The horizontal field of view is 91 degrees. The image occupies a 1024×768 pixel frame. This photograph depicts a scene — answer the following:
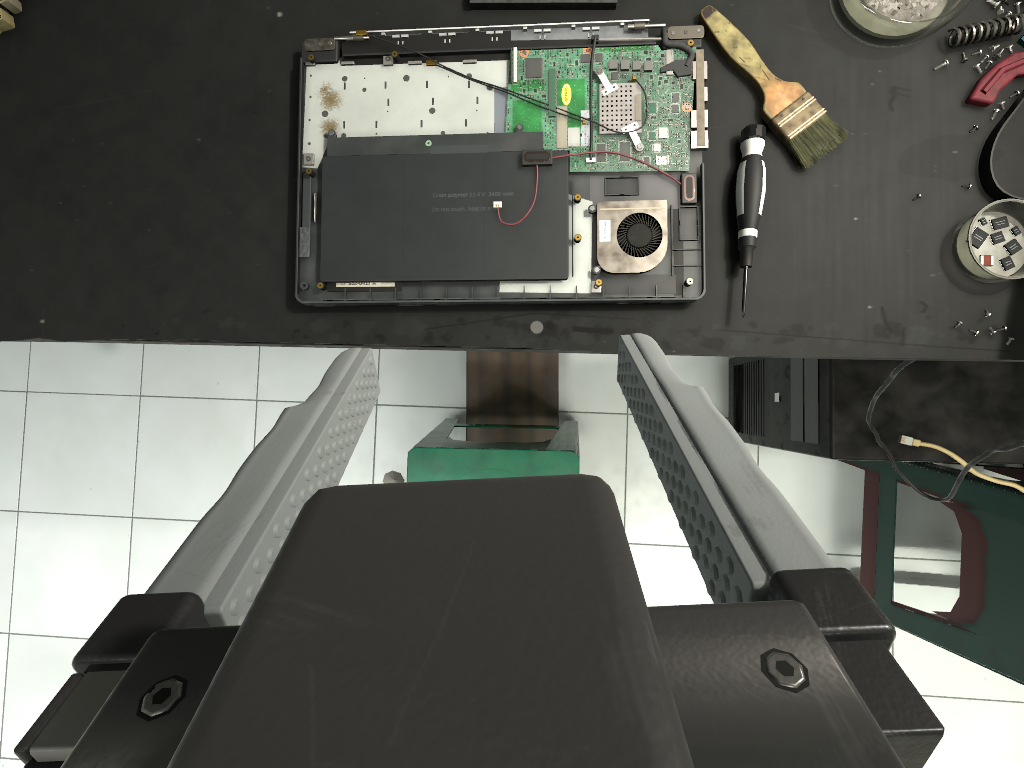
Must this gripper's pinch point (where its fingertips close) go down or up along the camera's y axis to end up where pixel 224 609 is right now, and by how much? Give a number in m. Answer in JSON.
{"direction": "down", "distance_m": 0.042}

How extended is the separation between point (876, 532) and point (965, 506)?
0.689 ft

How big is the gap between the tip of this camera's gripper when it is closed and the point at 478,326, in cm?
27.0

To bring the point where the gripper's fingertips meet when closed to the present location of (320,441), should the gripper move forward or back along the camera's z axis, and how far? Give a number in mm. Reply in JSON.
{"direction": "back", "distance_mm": 50}

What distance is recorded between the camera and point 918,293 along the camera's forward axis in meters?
0.413

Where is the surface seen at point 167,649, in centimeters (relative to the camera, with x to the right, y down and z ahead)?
(-4.1, 3.2, 5.9)

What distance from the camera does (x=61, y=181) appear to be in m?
0.462

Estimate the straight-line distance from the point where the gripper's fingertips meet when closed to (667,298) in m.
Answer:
0.284

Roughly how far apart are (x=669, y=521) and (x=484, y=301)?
918 mm

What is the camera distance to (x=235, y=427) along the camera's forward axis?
1.226 metres

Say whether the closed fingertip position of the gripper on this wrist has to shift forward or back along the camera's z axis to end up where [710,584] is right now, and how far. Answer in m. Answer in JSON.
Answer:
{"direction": "back", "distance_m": 0.077}

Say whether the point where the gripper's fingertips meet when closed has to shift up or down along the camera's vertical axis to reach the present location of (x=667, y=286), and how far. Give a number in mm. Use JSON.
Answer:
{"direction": "up", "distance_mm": 74}

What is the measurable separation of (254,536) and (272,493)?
0.012 metres

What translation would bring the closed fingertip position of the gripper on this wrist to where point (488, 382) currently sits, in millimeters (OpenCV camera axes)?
(-48, 3, 966)

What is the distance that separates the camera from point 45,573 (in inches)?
48.79

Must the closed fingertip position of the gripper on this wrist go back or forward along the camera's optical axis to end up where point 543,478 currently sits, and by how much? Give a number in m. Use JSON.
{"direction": "back", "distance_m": 0.118}

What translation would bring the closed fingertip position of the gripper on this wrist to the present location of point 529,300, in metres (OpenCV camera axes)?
(0.020, -0.063, 0.249)

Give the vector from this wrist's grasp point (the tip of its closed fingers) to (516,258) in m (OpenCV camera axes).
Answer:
(0.009, -0.098, 0.250)

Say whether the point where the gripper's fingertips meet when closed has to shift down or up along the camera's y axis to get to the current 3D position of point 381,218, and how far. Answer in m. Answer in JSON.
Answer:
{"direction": "up", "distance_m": 0.134}

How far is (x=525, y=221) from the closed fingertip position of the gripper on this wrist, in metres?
0.282
